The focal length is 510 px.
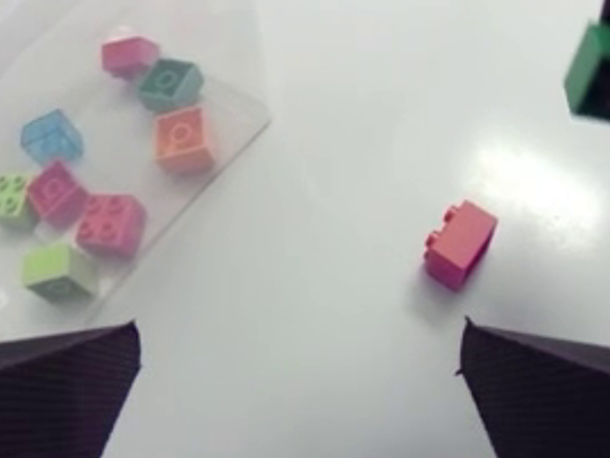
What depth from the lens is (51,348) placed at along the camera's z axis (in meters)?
0.074

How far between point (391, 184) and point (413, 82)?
7.5 cm

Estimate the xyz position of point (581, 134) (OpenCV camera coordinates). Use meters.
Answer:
(0.166, -0.055, 0.273)

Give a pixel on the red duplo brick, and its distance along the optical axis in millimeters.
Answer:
[459, 243], 227 millimeters

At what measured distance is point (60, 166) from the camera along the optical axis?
0.192 metres

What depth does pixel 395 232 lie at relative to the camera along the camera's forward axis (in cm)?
26.7

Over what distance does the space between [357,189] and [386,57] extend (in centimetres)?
10.1

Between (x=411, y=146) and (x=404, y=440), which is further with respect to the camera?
(x=411, y=146)

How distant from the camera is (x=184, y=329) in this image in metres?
0.263

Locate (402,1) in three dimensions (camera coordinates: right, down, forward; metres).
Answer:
(0.071, -0.164, 0.342)

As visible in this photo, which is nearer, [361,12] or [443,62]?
[443,62]

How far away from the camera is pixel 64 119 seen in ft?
0.585

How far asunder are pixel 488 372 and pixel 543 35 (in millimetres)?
297

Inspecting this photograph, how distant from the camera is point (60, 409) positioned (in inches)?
2.87

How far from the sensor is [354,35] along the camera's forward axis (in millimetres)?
333

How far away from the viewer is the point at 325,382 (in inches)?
9.45

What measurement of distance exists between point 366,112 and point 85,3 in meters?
0.190

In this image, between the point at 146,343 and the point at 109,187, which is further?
the point at 146,343
